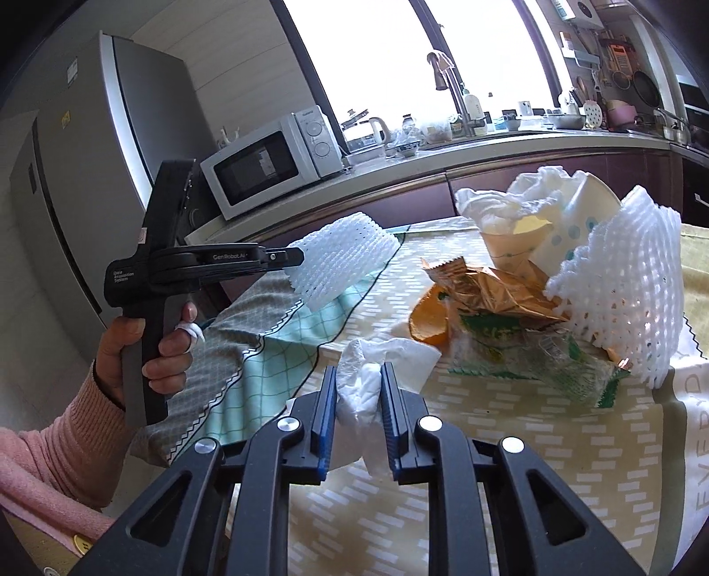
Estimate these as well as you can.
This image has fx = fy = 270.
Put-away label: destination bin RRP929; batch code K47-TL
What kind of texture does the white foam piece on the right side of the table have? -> It has an open, net-like mesh texture.
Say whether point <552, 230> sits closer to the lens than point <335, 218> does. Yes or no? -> Yes
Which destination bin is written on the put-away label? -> Bin RRP929
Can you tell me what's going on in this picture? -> A black gripper holds a crumpled white tissue over a cloth-covered table with a pile of wrappers and other litter, while a hand holds a similar black device on the left, in a kitchen with a fridge and a microwave.
